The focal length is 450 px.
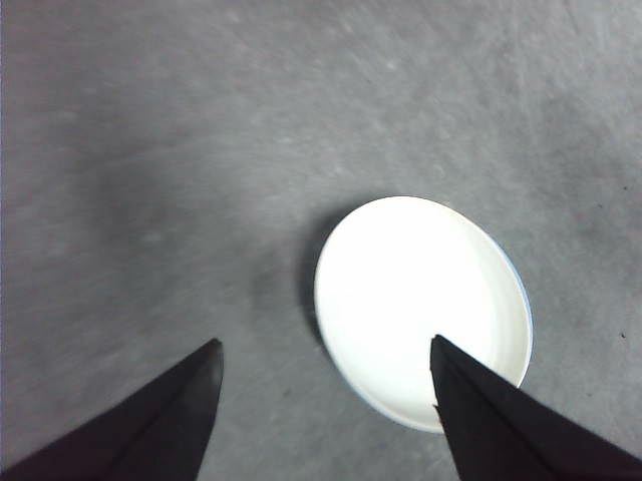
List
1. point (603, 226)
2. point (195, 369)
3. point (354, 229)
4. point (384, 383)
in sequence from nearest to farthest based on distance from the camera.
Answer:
point (195, 369)
point (384, 383)
point (354, 229)
point (603, 226)

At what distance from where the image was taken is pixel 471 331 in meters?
0.421

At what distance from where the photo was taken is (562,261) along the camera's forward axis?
0.483 metres

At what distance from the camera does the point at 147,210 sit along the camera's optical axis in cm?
39.2

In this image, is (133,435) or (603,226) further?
(603,226)

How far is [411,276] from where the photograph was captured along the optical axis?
0.426 meters

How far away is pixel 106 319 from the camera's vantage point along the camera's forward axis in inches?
13.82

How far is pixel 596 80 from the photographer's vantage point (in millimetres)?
612

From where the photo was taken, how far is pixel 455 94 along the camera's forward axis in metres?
0.537

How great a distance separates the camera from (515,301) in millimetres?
424

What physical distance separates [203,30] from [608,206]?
19.37 inches

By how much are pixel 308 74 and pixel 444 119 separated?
0.528 ft

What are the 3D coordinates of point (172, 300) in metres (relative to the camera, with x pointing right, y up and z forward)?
(-0.126, -0.048, 0.368)

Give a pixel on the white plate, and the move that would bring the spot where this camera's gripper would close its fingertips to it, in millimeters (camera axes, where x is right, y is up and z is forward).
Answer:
(421, 302), offset (85, -27, 296)

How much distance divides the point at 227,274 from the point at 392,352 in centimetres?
15.7

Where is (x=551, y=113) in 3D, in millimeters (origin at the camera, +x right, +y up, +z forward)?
(275, 157, 565)

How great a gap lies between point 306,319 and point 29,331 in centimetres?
20.7

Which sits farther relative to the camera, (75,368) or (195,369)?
(75,368)
